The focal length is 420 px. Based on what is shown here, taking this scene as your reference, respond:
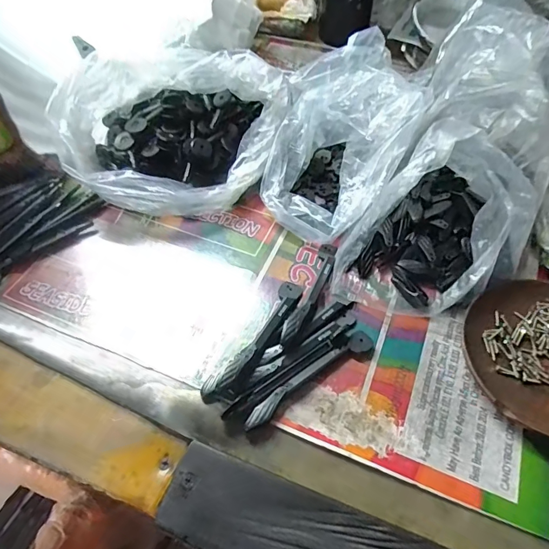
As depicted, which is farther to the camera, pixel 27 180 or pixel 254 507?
pixel 27 180

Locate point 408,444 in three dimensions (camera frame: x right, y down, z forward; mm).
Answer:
(85, 108, 266)

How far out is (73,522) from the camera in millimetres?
372

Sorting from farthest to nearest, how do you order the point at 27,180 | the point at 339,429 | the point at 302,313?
the point at 27,180, the point at 302,313, the point at 339,429

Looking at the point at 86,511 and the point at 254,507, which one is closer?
the point at 254,507

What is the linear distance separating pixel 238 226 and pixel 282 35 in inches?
13.49

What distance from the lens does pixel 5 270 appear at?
0.346 metres

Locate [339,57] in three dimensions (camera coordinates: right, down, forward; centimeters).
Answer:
(5.8, -19.2, 37.3)

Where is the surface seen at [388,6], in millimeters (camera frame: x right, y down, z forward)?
(154, -363, 570)

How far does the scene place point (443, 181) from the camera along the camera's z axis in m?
0.367

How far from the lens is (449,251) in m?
0.345

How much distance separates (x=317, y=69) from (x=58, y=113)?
225 millimetres

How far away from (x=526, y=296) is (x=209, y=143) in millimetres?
294

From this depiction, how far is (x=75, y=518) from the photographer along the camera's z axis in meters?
0.372

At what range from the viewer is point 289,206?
364 mm

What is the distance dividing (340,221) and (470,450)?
18.7 cm

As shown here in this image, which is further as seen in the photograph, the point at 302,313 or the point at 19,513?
the point at 19,513

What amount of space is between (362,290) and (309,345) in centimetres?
6.6

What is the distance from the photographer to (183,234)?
371 millimetres

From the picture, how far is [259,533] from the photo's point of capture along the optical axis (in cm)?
23.4

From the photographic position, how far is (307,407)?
0.916 ft

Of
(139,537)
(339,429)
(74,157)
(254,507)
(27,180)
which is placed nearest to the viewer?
(254,507)

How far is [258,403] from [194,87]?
0.289m
